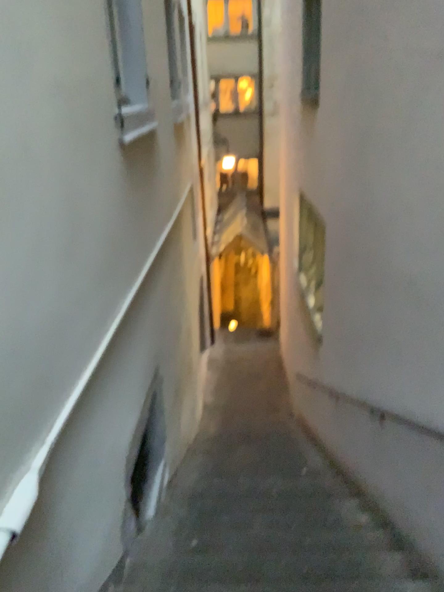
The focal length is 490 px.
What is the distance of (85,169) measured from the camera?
7.62ft

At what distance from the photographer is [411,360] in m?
2.62

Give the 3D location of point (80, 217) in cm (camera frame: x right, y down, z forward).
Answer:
(-64, -33, 224)

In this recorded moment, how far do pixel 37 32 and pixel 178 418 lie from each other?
12.9 feet

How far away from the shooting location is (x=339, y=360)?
4.40 metres

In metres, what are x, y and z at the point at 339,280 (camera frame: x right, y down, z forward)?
(1.06, -0.09, 4.38)

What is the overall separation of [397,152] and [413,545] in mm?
2146

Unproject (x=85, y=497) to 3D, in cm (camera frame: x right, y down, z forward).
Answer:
(-61, 93, 220)

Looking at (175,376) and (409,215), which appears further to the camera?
(175,376)

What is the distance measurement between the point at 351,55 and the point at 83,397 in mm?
3143

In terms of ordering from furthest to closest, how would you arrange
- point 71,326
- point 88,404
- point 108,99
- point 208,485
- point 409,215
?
point 208,485, point 108,99, point 409,215, point 88,404, point 71,326

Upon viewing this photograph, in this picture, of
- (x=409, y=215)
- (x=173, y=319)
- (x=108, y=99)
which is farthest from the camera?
(x=173, y=319)

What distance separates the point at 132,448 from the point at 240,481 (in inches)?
62.9

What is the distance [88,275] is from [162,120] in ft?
9.41

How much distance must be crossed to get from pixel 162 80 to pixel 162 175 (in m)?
1.03

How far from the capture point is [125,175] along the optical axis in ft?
10.5

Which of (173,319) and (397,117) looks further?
(173,319)

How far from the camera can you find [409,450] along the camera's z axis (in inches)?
106

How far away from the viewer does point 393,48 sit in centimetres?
273

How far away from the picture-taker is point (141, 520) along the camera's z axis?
11.7 feet

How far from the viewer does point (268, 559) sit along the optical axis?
9.22 ft

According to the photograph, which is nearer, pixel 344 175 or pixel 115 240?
pixel 115 240

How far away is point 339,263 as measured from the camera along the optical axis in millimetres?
4363
